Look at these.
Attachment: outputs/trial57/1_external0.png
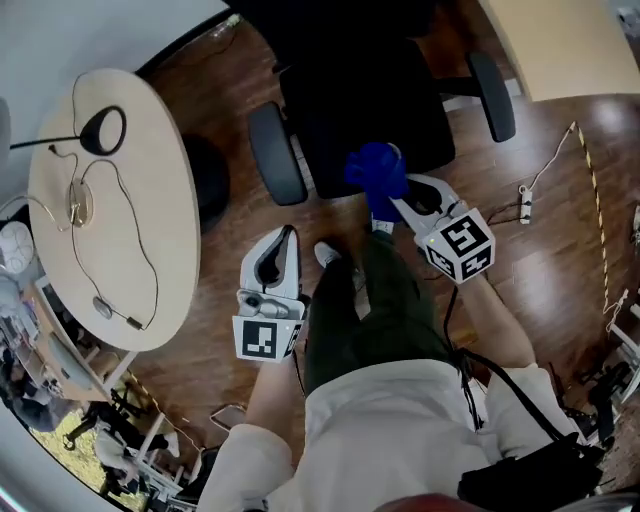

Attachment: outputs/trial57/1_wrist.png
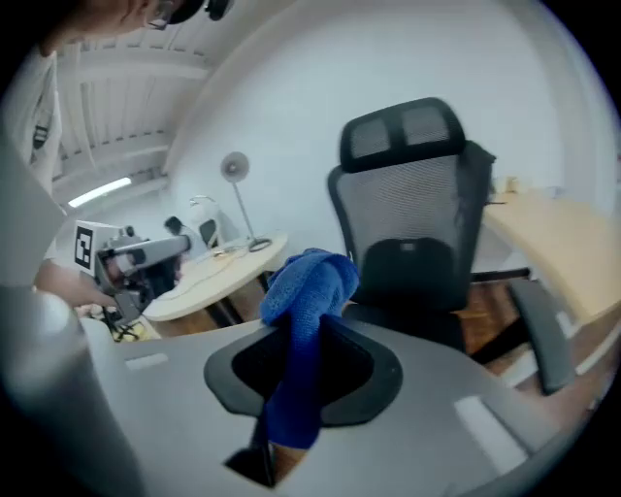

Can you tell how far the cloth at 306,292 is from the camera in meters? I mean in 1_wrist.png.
0.095 metres
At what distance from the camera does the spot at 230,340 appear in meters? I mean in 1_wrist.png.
0.062 metres
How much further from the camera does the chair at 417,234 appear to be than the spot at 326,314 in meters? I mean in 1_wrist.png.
0.248 metres
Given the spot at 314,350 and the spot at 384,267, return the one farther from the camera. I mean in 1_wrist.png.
the spot at 384,267
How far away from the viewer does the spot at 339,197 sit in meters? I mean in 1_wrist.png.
0.447 metres
